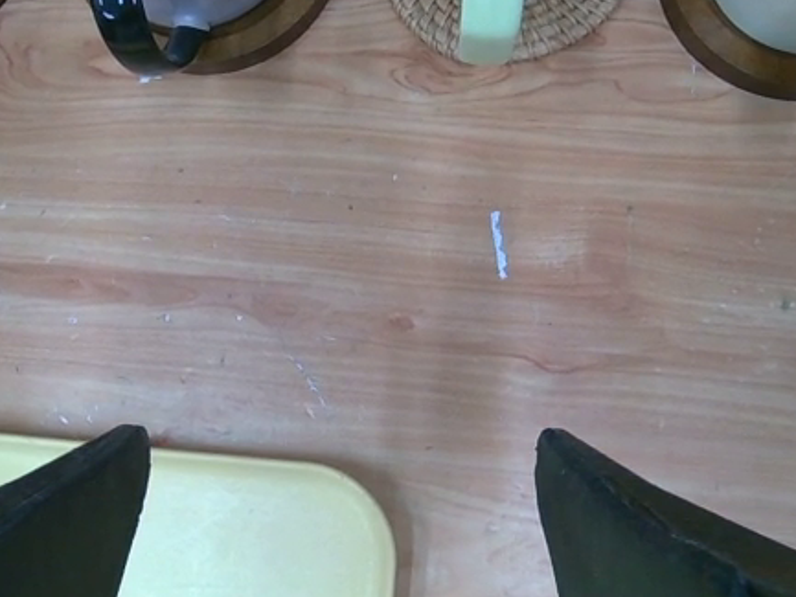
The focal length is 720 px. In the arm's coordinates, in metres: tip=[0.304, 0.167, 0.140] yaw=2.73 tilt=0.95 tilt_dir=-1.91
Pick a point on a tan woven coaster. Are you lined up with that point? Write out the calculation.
Tan woven coaster: at (568, 8)
Where the gripper would land if lowered vertically: (383, 430)
Gap right in the image ≈ 0.071 m
Gap up in the image ≈ 0.160 m
Image right, in the arm's axes = (cos(yaw), sin(yaw)) = (cos(2.73), sin(2.73)) = (-0.916, 0.400)
Image up, in the arm's axes = (-sin(yaw), cos(yaw)) = (-0.400, -0.916)
Move = gap right × image right + gap up × image up = 0.071 × (-0.916, 0.400) + 0.160 × (-0.400, -0.916) = (-0.129, -0.118) m
Goal = tip + move = (0.304, 0.167) + (-0.129, -0.118) = (0.175, 0.049) m
Distance to move = √((-0.129)² + (-0.118)²) = 0.175 m
Lined up (within 0.02 m)? 0.175 ≥ 0.02, so no
